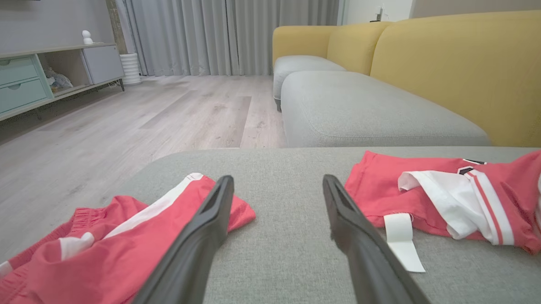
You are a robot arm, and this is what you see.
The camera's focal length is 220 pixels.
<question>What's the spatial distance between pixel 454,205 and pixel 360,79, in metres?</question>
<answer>1.128 m</answer>
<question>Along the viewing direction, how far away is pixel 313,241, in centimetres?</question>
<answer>23.1 cm</answer>
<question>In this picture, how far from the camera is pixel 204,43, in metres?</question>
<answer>3.453 m</answer>
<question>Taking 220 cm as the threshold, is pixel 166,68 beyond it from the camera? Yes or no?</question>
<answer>yes</answer>
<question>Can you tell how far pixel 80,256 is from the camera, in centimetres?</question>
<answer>16.4 cm</answer>
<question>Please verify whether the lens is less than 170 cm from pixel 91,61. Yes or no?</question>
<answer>no</answer>
